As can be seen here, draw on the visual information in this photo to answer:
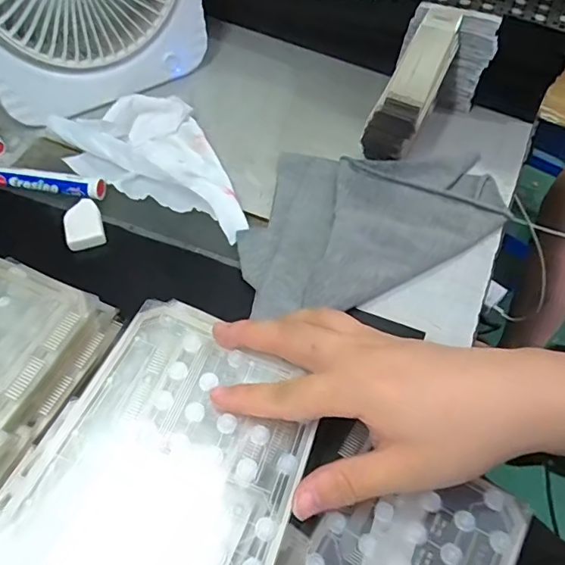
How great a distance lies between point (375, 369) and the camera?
0.816 feet

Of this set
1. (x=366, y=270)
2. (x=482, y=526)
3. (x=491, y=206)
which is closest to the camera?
(x=482, y=526)

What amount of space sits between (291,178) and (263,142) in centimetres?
5.5

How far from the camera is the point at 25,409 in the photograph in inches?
10.97

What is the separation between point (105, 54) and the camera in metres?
0.436

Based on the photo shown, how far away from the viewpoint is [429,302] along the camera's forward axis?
355mm

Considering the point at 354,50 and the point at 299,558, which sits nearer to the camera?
the point at 299,558

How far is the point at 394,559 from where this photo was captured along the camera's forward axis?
26.6 cm

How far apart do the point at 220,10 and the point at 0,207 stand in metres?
0.315

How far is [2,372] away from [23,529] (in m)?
0.080

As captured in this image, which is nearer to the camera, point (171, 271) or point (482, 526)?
point (482, 526)

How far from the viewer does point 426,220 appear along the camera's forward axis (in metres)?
0.391

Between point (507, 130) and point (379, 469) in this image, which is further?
point (507, 130)

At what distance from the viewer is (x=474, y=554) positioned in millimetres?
266

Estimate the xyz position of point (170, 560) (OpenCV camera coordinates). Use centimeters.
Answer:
(-5.3, 13.0, 24.2)

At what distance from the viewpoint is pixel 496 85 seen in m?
0.467

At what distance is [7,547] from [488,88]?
497 millimetres

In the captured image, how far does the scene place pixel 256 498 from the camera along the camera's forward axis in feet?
0.851

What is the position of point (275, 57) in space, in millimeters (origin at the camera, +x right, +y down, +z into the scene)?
(-7, -229, 526)

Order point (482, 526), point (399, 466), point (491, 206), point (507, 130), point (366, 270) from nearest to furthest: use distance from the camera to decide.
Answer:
point (399, 466) → point (482, 526) → point (366, 270) → point (491, 206) → point (507, 130)

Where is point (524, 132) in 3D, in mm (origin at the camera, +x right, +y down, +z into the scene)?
(227, -141, 484)

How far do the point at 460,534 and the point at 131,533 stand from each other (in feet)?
0.554

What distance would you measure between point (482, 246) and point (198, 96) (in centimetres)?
28.8
